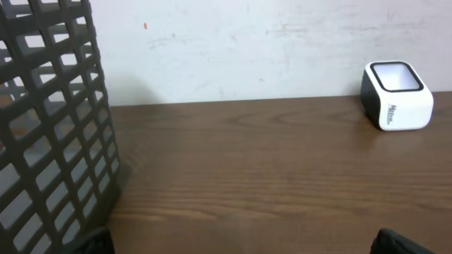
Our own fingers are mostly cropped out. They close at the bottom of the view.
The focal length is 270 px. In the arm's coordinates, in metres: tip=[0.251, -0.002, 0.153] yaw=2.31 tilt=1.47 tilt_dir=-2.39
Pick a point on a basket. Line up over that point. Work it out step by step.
Basket: at (33, 129)
Where the gripper would land: below the picture
Offset right in the picture ≈ -0.144 m
Offset up in the picture ≈ 0.100 m
Picture right, in the arm's axes = (cos(yaw), sin(yaw)) = (cos(2.31), sin(2.31)) = (-0.674, 0.739)
Picture up, in the arm's axes = (-sin(yaw), cos(yaw)) = (-0.739, -0.674)
Move = offset right * picture right + offset up * picture up = -0.144 * (-0.674, 0.739) + 0.100 * (-0.739, -0.674) = (0.023, -0.174) m
Target = tip + move = (0.251, -0.002) + (0.023, -0.174) = (0.274, -0.176) m
Distance to move = sqrt(0.023^2 + (-0.174)^2) = 0.176 m
Lined up before the move (within 0.02 m)? 0.176 >= 0.02, so no
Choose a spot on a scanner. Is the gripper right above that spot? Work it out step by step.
Scanner: at (397, 95)
Where the gripper would land: below the picture
Offset right in the picture ≈ 0.251 m
Offset up in the picture ≈ 0.361 m
Picture right, in the arm's axes = (cos(yaw), sin(yaw)) = (cos(2.31), sin(2.31)) = (-0.674, 0.739)
Picture up, in the arm's axes = (-sin(yaw), cos(yaw)) = (-0.739, -0.674)
Move = offset right * picture right + offset up * picture up = 0.251 * (-0.674, 0.739) + 0.361 * (-0.739, -0.674) = (-0.436, -0.058) m
Target = tip + move = (0.251, -0.002) + (-0.436, -0.058) = (-0.185, -0.060) m
Distance to move = sqrt((-0.436)^2 + (-0.058)^2) = 0.440 m
Lined up (within 0.02 m)? 0.440 >= 0.02, so no
